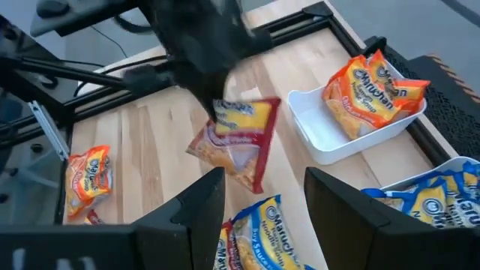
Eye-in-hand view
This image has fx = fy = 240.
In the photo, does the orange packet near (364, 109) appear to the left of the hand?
no
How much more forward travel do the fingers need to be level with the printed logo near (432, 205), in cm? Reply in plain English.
For the fingertips to be even with the printed logo near (432, 205), the arm must advance 15.5 cm.
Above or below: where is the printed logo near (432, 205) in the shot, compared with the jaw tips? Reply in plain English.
The printed logo near (432, 205) appears below the jaw tips in the shot.
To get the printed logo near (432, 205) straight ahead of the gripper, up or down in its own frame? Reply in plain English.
To aim directly at the printed logo near (432, 205), the end effector must shift, in its own frame, down.
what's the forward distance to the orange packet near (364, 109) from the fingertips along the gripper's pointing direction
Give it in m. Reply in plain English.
Ignoring sideways offset, the orange packet near (364, 109) is ahead of the fingertips along the gripper's axis by 0.302 m.
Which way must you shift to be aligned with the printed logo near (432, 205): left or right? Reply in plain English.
In the photo, the printed logo near (432, 205) is found to the right of the gripper.
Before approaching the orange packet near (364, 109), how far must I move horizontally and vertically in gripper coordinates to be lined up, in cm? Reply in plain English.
To center the orange packet near (364, 109) on the tool axis, the gripper moves 19.5 cm right and 4.4 cm down.
